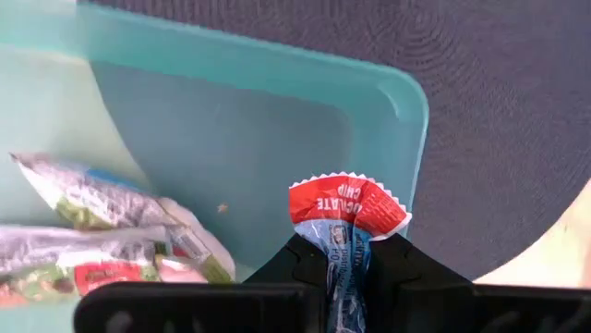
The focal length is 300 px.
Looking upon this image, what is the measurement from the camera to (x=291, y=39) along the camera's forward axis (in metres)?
0.18

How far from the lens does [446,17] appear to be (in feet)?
0.66

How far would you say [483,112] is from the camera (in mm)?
212

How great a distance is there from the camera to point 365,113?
0.18 metres

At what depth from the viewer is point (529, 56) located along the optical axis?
21.8 centimetres

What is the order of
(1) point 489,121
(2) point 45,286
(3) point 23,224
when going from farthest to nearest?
(1) point 489,121 → (3) point 23,224 → (2) point 45,286

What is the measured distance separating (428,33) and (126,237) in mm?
216

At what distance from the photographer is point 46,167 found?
13.2 centimetres

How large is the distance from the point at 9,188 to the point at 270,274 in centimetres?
17.0

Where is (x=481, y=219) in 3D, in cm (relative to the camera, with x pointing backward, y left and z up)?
(-21.7, -13.5, -3.7)

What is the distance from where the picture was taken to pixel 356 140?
191 mm

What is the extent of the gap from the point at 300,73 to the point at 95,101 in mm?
111

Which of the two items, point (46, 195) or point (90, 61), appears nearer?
point (46, 195)

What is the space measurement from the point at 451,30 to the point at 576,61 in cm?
11.2

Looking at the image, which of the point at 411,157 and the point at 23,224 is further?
the point at 23,224

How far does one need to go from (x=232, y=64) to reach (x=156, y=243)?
9.1 cm

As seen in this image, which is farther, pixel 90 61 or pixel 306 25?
pixel 306 25

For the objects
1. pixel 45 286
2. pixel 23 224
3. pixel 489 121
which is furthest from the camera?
pixel 489 121

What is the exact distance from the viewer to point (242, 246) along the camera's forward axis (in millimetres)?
181

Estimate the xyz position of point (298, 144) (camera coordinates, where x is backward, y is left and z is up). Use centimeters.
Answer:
(-18.3, 0.0, 1.5)

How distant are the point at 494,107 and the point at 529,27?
6.4 centimetres

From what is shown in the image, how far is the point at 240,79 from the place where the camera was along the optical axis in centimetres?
16.3

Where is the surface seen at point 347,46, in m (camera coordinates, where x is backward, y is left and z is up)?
(-0.187, -0.031, 0.077)
